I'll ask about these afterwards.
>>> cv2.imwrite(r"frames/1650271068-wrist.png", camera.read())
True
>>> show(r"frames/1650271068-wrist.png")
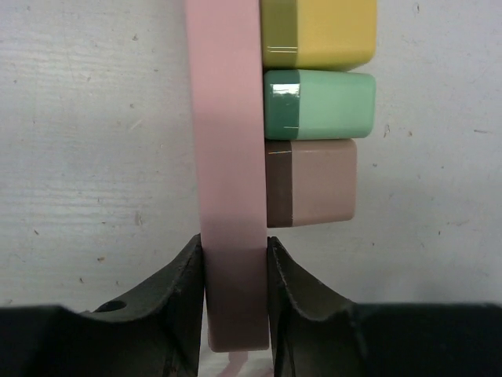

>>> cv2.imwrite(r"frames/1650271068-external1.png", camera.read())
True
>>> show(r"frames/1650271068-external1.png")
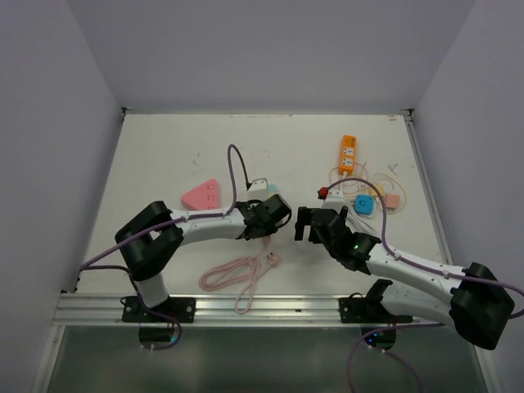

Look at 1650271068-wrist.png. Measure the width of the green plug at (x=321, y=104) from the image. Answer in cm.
2.6 cm.
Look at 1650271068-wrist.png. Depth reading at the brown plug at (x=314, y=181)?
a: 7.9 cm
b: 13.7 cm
b
